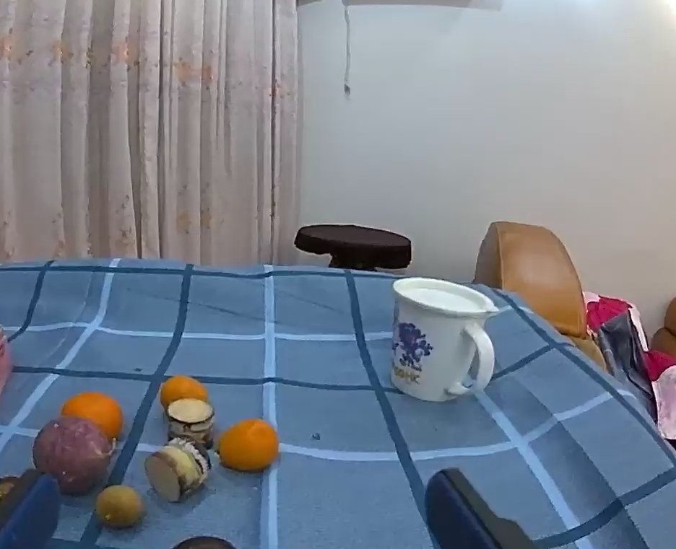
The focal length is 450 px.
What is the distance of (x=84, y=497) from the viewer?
216mm

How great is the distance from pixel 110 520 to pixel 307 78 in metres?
2.840

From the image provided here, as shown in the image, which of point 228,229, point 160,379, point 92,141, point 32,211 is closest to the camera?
point 160,379

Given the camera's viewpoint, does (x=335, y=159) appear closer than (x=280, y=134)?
No

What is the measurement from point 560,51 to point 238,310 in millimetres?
2605

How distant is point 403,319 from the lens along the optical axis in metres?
0.401

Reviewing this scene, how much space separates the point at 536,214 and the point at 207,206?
1.828m

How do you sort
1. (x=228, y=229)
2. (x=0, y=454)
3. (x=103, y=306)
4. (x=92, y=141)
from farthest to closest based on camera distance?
(x=228, y=229), (x=92, y=141), (x=103, y=306), (x=0, y=454)

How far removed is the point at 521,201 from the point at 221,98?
1.729 m

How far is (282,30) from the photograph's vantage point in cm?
236.0

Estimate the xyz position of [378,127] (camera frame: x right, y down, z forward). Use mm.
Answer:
(279, -907, 2627)

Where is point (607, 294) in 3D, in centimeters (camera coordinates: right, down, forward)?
(163.3, 4.3, 230.6)

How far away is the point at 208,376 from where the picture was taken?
39.3 centimetres

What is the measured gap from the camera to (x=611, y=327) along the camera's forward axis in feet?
4.527

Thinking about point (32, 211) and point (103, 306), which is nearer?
point (103, 306)

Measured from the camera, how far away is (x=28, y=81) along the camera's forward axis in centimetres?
107.5

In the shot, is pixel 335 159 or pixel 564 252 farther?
pixel 335 159

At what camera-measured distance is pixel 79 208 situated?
1348 mm

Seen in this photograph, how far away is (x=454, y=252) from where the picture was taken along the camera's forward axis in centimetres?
262.9

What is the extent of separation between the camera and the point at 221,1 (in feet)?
6.033

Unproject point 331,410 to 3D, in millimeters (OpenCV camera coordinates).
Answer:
(-3, 115, 363)

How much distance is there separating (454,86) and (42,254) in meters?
2.311

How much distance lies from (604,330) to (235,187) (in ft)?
6.069
